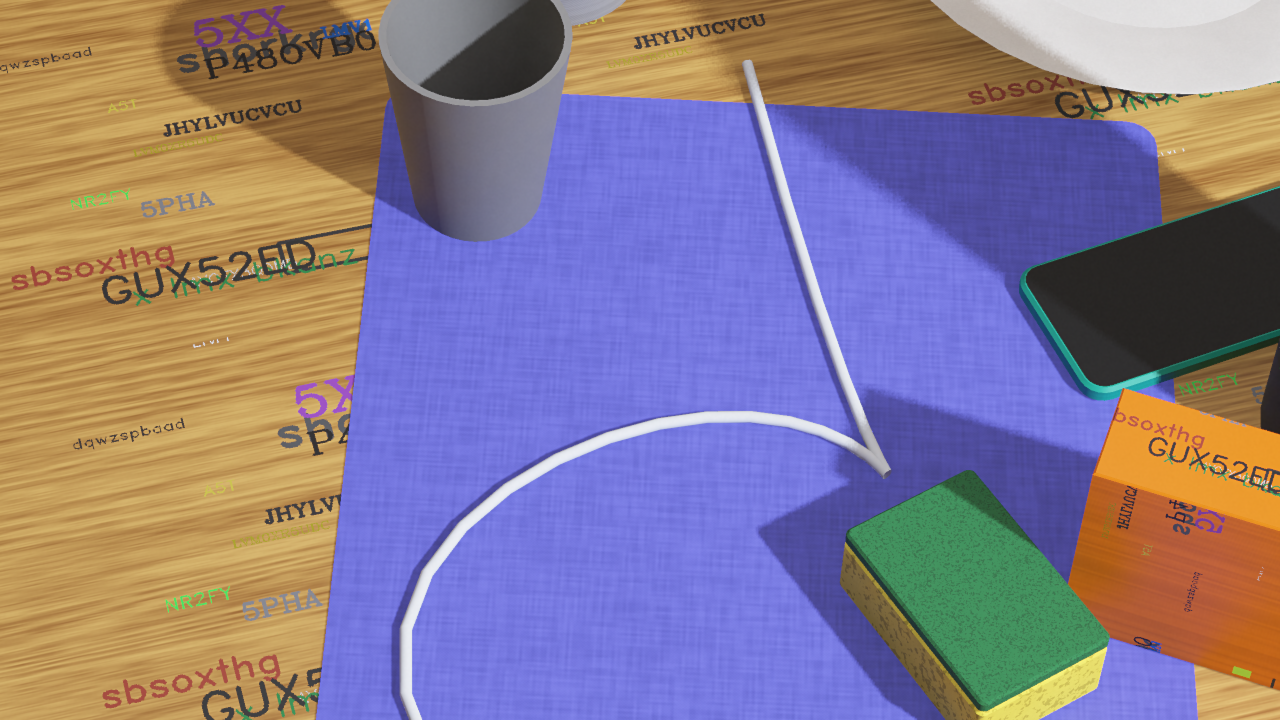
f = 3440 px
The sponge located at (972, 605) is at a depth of 1.24 m.
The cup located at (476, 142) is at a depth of 1.33 m.
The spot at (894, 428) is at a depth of 1.33 m.
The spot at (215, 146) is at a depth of 1.41 m.
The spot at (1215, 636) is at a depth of 1.25 m.
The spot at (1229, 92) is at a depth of 1.45 m.
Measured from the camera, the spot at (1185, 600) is 1.24 m away.
